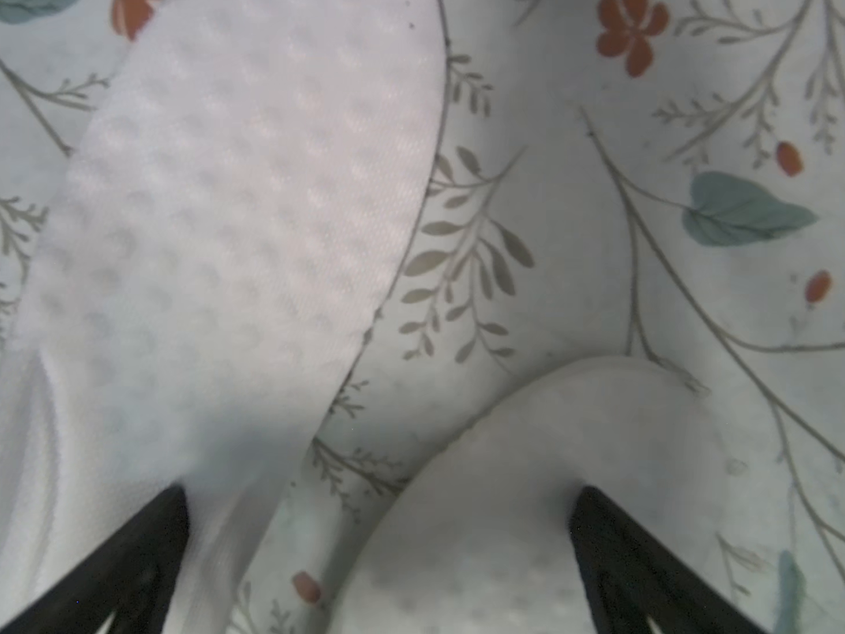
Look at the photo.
(1) Align with the large white textured insole at x=235, y=211: left or right?
Solution: Left.
(2) From the end effector's own viewpoint, up or down to point at the large white textured insole at x=235, y=211?
Solution: Up.
(3) Measured only along the gripper's pointing direction, how far away from the fingertips is the large white textured insole at x=235, y=211? Report lengths in centimeters.
Solution: About 2 cm.
